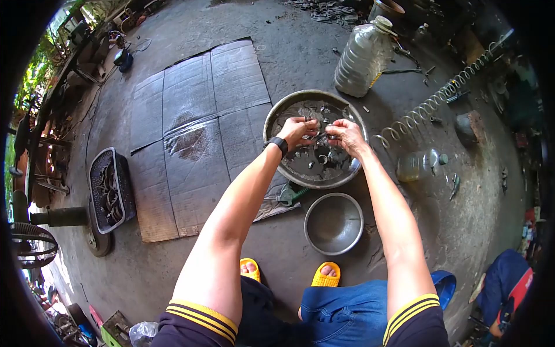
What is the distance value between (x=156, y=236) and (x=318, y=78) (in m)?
0.892

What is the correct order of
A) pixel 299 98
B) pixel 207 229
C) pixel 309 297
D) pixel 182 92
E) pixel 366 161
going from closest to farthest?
1. pixel 207 229
2. pixel 366 161
3. pixel 309 297
4. pixel 299 98
5. pixel 182 92

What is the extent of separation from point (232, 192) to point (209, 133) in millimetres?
406

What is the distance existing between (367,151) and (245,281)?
0.368 m

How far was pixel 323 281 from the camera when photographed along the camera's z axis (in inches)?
19.81

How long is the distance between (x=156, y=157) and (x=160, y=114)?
19.1 centimetres

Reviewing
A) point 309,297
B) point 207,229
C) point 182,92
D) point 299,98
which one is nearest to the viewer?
point 207,229

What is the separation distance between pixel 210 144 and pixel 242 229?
0.424m

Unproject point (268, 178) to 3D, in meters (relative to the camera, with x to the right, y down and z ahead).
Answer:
(-0.018, 0.009, 0.337)

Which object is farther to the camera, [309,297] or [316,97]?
[316,97]

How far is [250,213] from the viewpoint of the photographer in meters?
0.275

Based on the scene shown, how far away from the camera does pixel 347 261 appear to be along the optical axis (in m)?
0.538

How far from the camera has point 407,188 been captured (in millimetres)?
574

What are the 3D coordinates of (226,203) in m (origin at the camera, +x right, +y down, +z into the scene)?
(-0.075, 0.044, 0.252)

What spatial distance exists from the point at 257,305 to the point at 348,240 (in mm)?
390

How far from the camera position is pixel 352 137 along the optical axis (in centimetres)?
39.8

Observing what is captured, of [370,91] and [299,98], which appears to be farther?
[370,91]

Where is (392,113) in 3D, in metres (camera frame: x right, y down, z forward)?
(0.477, -0.253, 0.604)

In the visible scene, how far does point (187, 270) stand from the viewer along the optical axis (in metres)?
0.180

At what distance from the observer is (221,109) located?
60.9cm

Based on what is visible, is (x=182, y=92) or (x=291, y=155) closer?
(x=291, y=155)

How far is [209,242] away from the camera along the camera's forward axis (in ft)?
0.688

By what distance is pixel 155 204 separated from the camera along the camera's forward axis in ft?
1.849
